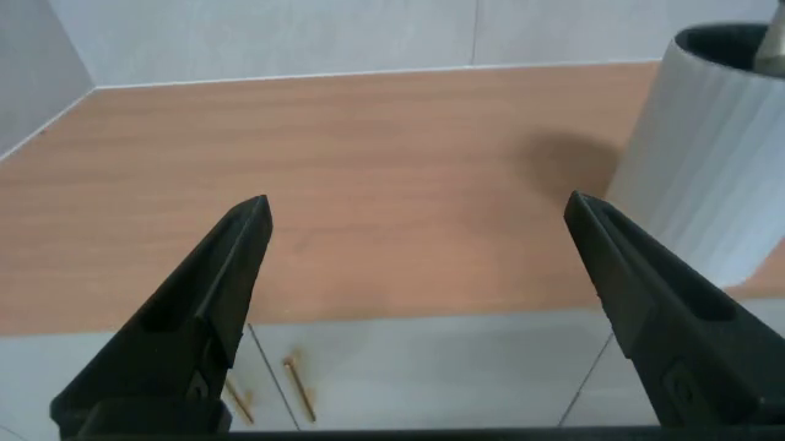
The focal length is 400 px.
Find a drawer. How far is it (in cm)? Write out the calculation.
Pixel: (481, 371)
Edges: (277, 381), (590, 367)
Size in the image = sqrt((590 - 277)**2 + (381 - 367)**2) = 313 px
True size ~ 38.8 cm
Depth = focal length * true size / size in the image = 400 * 38.8 / 313 = 49.6 cm
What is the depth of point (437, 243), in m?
0.43
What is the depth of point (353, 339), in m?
0.40
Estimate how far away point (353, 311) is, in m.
0.37
